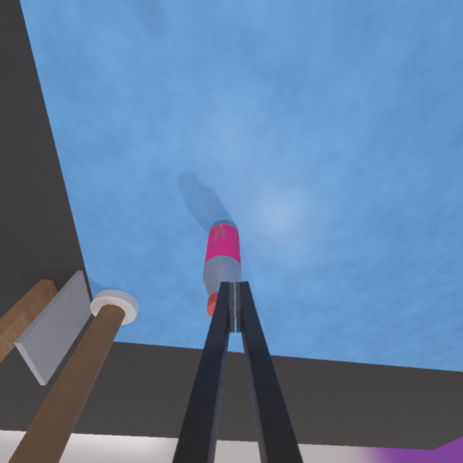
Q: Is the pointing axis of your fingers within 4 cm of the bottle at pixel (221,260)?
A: nope
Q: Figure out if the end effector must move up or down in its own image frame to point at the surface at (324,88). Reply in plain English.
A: Go up to aim at the surface at (324,88).
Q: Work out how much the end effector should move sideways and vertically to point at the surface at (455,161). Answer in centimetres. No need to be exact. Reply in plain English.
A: 31 cm right and 1 cm up, then it's aligned.
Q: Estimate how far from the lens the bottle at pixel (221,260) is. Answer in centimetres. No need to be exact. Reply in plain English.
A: 26 cm from the camera.
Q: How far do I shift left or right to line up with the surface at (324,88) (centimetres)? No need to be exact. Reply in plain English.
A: Just about 11 cm right.
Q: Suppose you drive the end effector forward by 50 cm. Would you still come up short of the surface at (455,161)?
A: nope
